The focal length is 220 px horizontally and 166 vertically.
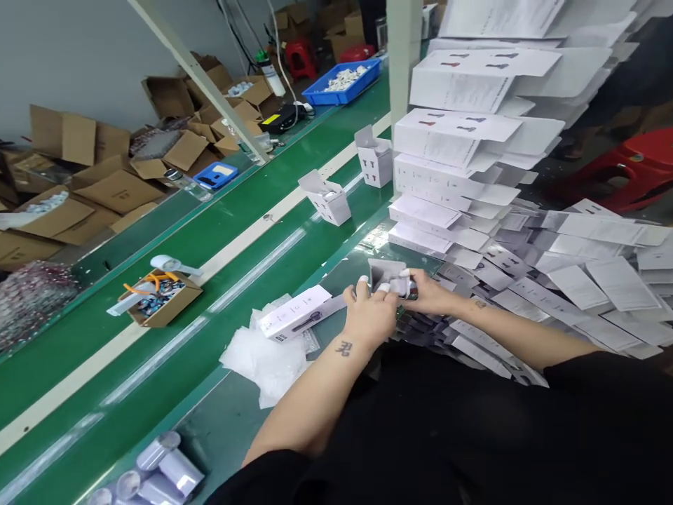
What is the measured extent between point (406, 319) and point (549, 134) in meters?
0.958

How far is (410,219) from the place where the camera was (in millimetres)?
589

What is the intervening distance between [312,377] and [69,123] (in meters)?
3.341

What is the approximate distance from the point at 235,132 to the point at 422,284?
109.9 cm

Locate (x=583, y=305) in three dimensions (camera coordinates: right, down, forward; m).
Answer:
(0.735, 0.209, 0.655)

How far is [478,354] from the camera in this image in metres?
0.786

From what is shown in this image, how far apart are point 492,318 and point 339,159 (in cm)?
92.2

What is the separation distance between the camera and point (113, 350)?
0.707m

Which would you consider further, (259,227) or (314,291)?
(259,227)

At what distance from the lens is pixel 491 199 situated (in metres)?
0.445

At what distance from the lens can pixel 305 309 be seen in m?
0.550

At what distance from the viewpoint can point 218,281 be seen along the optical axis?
81.6 cm

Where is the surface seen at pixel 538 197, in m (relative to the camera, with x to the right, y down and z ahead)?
(1.525, -0.552, 1.658)

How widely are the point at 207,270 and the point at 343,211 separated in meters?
0.560

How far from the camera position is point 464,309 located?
1.257 ft

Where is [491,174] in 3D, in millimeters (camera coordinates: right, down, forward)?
(307, -204, 434)

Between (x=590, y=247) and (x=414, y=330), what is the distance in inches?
30.75

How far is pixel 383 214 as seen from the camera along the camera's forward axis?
770 mm

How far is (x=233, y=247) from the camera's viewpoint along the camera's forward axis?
830 mm
